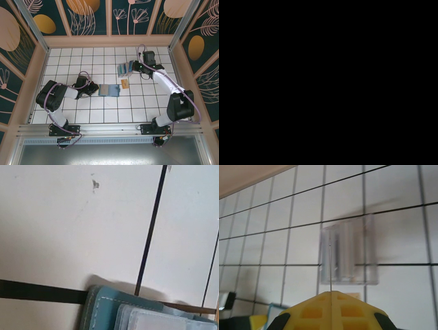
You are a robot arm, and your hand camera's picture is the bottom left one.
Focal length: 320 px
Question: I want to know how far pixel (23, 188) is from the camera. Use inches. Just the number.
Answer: 2.7

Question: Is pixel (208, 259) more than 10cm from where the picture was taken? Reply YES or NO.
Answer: YES

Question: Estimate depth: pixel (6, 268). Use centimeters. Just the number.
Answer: 6.8

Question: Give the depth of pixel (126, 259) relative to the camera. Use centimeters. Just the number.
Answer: 11.4

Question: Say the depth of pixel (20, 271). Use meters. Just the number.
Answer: 0.071

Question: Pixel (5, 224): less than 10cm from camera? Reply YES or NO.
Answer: YES

